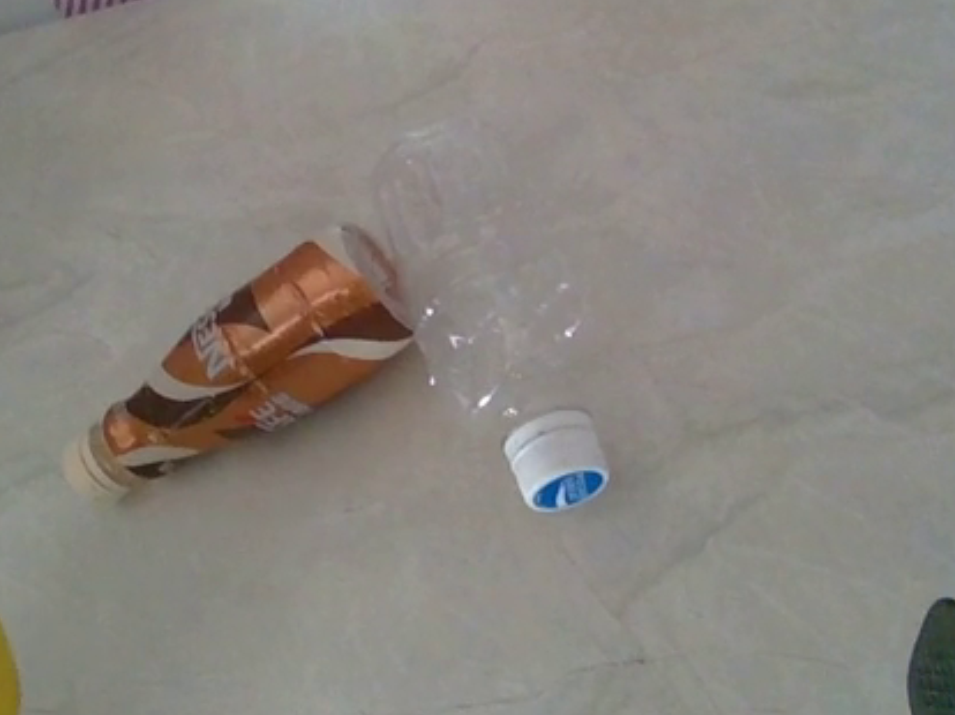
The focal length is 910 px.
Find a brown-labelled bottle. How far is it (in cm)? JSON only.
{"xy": [247, 360], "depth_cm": 35.2}
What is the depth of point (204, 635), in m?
0.356
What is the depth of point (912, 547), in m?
0.284
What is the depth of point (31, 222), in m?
0.540
